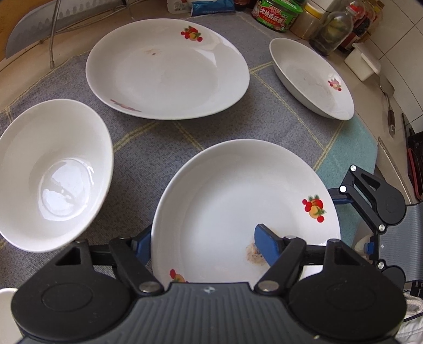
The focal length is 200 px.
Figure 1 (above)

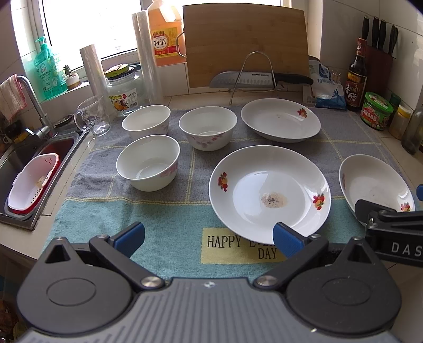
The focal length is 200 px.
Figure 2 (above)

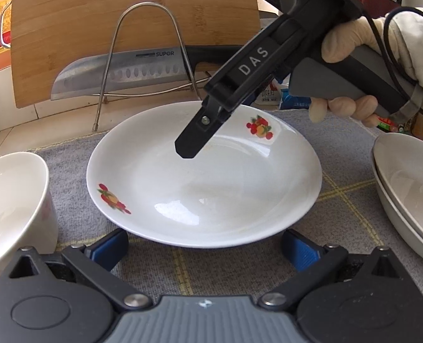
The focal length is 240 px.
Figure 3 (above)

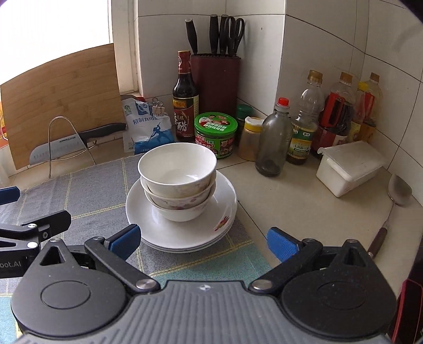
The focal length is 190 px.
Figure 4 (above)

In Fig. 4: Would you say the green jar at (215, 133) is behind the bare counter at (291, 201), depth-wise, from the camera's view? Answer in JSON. {"answer": true}
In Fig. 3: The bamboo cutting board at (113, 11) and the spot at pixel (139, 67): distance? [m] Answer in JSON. {"answer_m": 0.089}
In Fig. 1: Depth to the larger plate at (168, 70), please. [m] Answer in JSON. {"answer_m": 0.222}
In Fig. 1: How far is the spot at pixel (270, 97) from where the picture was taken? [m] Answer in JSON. {"answer_m": 0.259}
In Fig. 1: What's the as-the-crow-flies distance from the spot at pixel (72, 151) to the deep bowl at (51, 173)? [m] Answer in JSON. {"answer_m": 0.030}
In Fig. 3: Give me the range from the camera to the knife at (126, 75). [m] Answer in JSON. {"answer_m": 0.258}
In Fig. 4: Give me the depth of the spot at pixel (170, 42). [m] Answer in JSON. {"answer_m": 0.443}
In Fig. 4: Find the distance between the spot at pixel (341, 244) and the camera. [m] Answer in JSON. {"answer_m": 0.281}
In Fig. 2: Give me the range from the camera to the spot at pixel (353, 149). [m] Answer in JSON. {"answer_m": 0.356}
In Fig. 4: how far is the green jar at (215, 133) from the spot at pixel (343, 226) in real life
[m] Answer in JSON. {"answer_m": 0.338}
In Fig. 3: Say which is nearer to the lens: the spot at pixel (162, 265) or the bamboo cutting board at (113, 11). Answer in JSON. {"answer": "spot at pixel (162, 265)"}
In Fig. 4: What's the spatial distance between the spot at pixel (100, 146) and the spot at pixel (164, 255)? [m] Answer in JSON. {"answer_m": 0.407}
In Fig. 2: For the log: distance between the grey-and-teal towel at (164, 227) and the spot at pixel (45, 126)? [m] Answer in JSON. {"answer_m": 0.616}
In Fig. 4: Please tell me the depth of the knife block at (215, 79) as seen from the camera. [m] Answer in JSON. {"answer_m": 0.457}
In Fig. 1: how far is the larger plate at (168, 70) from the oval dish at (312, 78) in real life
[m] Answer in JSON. {"answer_m": 0.255}
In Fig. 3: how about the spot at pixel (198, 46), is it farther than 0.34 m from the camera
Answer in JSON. {"answer": false}
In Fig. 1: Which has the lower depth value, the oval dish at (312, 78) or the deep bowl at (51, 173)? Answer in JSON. {"answer": "deep bowl"}
